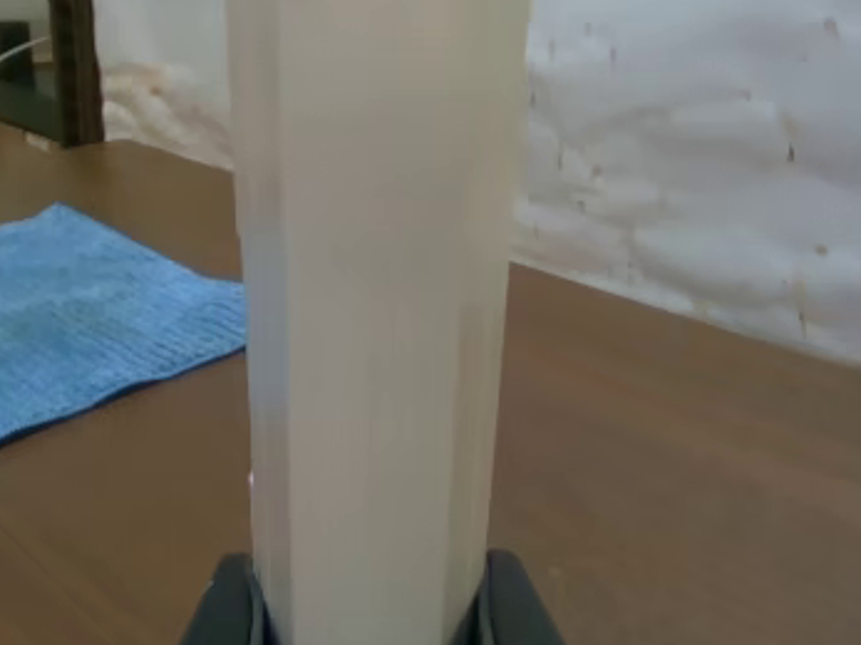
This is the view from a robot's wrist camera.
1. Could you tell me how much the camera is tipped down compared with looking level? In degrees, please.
27 degrees.
